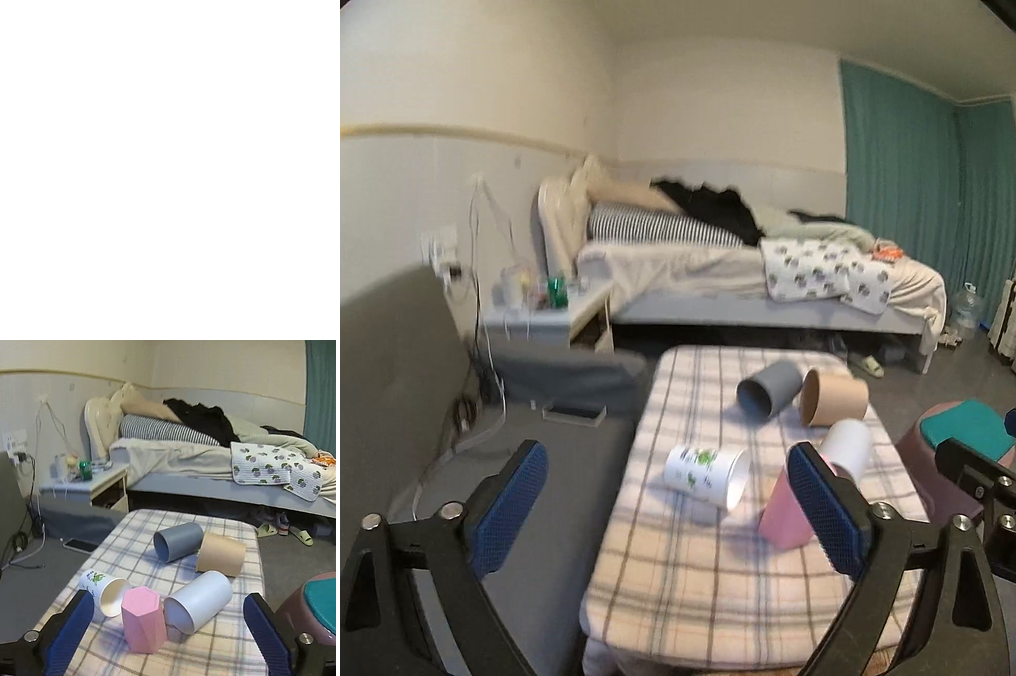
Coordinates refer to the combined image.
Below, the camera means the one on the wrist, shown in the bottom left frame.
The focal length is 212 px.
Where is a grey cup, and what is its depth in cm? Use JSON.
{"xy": [178, 541], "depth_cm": 44.7}
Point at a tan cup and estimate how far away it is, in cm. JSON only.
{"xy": [221, 555], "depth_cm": 39.3}
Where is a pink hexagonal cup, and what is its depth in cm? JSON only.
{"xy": [141, 624], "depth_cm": 24.7}
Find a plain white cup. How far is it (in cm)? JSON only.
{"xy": [198, 600], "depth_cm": 29.9}
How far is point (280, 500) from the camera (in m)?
1.306
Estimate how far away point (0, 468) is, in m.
0.679
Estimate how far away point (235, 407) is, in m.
2.266
